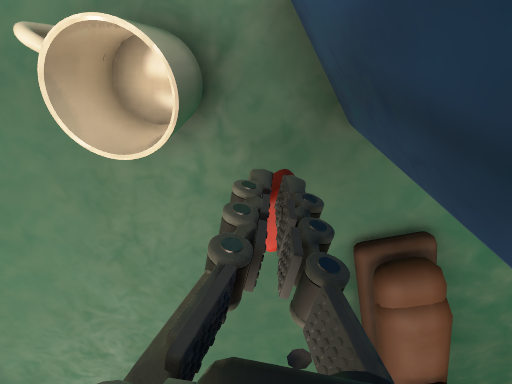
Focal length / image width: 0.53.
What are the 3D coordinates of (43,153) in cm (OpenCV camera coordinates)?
(-24.1, -4.4, 31.7)

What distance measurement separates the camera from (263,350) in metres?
0.462

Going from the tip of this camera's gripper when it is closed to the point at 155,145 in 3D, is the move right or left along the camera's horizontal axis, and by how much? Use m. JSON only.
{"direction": "left", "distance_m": 0.084}

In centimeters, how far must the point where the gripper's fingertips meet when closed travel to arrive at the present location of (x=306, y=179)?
17.9

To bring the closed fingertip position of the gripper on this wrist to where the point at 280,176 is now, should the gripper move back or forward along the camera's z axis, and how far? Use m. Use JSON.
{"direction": "forward", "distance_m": 0.048}

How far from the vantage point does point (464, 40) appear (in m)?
0.061

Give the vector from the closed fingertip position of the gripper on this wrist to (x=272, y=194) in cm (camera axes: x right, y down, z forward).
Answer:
(0.1, -0.5, 3.4)

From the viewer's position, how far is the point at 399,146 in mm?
154

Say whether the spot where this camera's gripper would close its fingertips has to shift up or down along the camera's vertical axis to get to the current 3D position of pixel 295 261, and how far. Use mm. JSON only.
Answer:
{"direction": "down", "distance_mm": 18}

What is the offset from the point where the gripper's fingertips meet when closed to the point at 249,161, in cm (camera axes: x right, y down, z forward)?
(-1.7, -4.1, 16.3)

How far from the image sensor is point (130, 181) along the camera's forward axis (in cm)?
32.9

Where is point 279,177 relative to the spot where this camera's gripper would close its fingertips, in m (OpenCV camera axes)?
(0.007, -0.017, 0.047)

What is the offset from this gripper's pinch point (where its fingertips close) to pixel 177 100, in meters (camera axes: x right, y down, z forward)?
(-0.064, -0.070, 0.044)

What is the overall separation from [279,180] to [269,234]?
0.124 ft

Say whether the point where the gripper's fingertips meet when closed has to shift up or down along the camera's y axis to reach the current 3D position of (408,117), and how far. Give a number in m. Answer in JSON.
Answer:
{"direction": "up", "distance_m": 0.038}

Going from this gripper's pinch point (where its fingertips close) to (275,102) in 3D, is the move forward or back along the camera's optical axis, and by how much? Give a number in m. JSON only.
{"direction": "forward", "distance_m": 0.134}

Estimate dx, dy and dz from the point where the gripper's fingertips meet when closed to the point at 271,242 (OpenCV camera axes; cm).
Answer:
(0.1, 2.9, 4.7)

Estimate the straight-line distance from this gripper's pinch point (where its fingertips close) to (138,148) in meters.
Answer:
0.135

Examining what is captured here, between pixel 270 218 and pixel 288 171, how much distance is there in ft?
0.130
